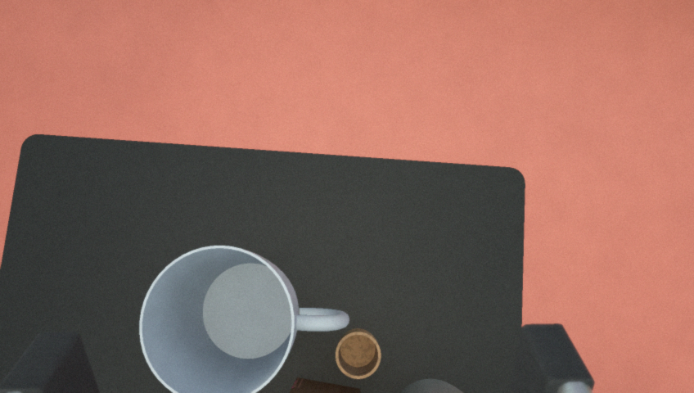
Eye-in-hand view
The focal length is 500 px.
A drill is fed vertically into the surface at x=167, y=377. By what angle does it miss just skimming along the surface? 1 deg.
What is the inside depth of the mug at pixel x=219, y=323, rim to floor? 0.097 m.
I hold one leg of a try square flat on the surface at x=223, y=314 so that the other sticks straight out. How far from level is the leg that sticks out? 90 deg.
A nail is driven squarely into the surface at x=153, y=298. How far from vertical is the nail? 88 deg.
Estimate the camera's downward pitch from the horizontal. 82 deg.
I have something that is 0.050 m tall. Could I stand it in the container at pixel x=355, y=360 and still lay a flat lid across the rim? No.
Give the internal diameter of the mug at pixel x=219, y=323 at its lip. 0.092 m.
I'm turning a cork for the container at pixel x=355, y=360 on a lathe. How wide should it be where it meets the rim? 0.029 m.
